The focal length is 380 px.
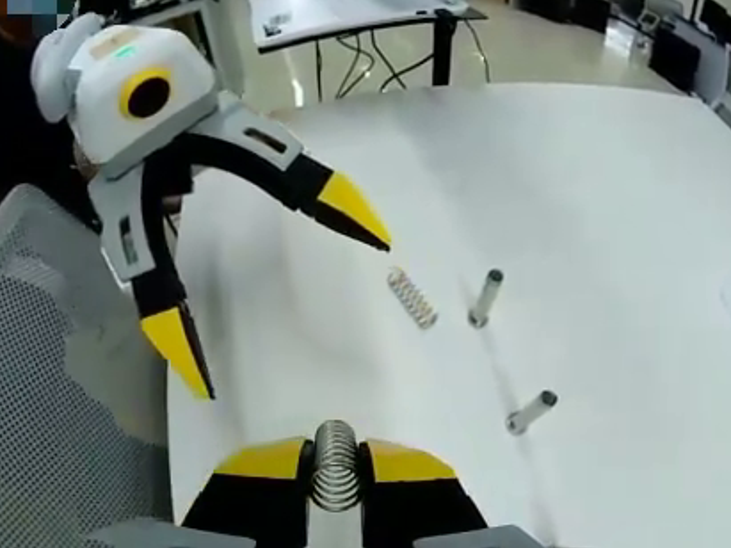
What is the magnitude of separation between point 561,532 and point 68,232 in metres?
0.421

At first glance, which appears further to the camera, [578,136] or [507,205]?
[578,136]

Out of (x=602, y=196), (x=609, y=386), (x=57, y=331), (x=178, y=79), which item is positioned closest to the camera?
(x=178, y=79)

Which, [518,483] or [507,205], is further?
[507,205]

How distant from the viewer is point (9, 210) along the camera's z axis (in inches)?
6.81

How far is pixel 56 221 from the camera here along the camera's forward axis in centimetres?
21.3

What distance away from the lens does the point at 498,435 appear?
23.2 cm

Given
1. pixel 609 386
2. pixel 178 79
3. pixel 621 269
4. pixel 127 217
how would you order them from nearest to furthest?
1. pixel 178 79
2. pixel 127 217
3. pixel 609 386
4. pixel 621 269

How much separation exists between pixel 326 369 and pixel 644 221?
15.38 inches

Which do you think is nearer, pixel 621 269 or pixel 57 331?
pixel 57 331

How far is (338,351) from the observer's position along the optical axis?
275 mm

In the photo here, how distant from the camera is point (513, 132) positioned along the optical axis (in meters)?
0.448

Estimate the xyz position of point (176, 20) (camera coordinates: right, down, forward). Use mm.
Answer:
(-947, -1348, 1466)

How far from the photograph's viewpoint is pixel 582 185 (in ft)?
1.262

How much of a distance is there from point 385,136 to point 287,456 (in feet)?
1.360

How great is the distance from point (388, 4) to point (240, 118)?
1.101 ft

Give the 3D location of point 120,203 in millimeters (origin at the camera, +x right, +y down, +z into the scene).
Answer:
(-127, -38, 164)

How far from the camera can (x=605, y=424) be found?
22.8 centimetres

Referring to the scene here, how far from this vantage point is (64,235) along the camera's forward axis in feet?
0.721

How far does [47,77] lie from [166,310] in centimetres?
13.0

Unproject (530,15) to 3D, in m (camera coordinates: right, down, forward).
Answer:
(2.158, -3.202, 3.566)

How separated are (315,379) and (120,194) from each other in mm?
179

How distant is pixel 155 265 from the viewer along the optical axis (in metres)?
0.164
